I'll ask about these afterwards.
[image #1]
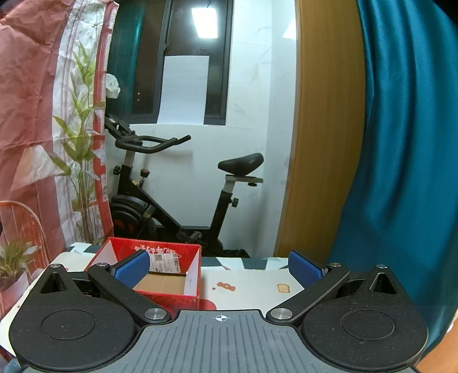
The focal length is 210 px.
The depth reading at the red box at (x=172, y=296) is 430 mm.
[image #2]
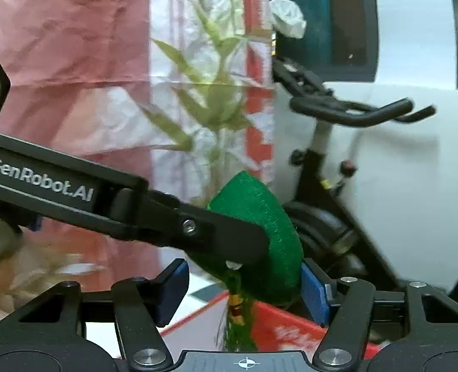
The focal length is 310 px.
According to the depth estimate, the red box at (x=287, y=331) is 391 mm from the camera.
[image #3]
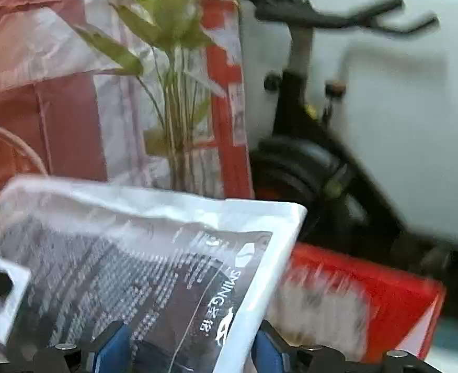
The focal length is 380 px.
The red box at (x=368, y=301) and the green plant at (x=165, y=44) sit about 593 mm from each other.
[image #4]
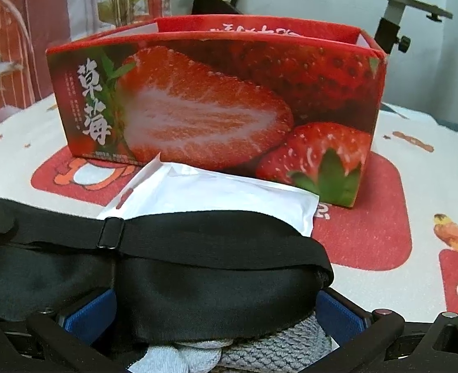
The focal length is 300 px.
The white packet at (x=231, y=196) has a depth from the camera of 229 mm.
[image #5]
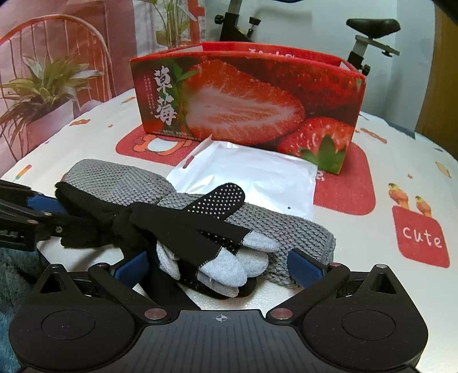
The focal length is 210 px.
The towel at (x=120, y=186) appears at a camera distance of 192 mm.
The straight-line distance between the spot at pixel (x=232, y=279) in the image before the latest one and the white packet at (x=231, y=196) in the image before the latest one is 99 mm.
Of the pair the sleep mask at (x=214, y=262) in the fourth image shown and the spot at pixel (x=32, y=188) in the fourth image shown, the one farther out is the spot at pixel (x=32, y=188) in the fourth image shown.
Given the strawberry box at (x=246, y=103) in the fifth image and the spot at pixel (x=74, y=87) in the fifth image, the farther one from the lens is the spot at pixel (x=74, y=87) in the fifth image.
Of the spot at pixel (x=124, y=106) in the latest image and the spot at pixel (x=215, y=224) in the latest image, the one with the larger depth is the spot at pixel (x=124, y=106) in the latest image.
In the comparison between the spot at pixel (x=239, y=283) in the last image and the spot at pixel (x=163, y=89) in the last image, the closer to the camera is the spot at pixel (x=239, y=283) in the last image.
